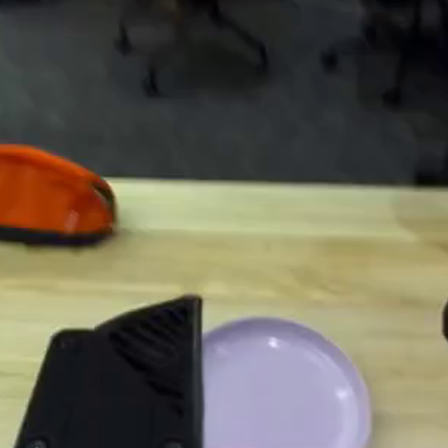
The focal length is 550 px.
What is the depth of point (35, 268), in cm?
61.1
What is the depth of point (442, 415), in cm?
48.3
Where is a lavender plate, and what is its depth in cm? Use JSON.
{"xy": [286, 391], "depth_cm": 49.9}
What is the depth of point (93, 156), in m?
2.183
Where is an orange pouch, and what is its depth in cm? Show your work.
Pixel: (3, 192)
Opposite edges: (11, 146), (11, 240)
Apparent size = 240 - 146 = 94 px
Physical size ≈ 11.0 cm
Depth = focal length · physical size / apparent size = 550 · 11.0 / 94 = 64.4 cm
